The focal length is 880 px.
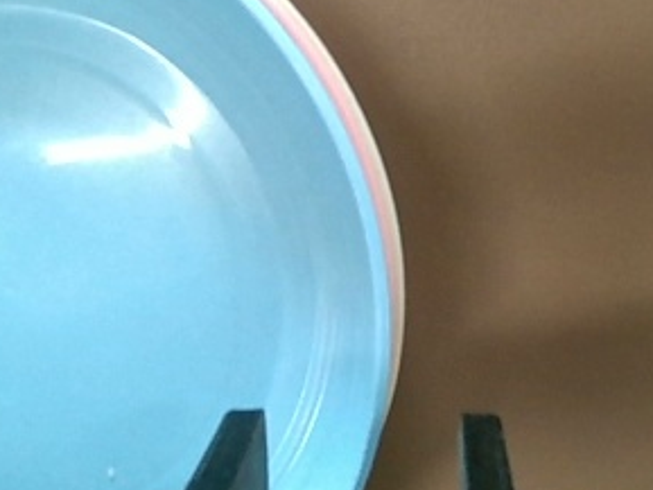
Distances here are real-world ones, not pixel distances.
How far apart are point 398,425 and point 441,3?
0.11 m

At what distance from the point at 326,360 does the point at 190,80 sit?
75mm

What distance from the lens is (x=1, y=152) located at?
23.2 centimetres

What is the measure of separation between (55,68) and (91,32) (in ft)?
0.05

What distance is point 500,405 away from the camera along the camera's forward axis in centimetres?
22.8

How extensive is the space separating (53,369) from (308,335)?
0.07 meters

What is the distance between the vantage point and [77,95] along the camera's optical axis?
0.22 metres

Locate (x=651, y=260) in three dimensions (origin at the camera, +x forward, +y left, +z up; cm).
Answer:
(21.0, -8.0, -0.4)

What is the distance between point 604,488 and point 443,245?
0.08m

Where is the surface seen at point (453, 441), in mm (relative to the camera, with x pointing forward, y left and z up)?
(233, -34, -51)

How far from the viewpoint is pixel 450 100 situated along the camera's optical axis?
0.696ft

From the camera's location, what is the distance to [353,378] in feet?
0.69

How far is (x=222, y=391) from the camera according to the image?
234 mm

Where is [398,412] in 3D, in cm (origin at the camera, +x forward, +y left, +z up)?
(23.5, -2.0, -4.3)

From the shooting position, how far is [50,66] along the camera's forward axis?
0.22 metres

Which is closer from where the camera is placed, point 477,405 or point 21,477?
point 477,405

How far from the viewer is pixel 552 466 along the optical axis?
228 mm

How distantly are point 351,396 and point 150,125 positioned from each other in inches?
3.25

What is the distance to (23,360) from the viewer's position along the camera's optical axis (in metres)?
0.24
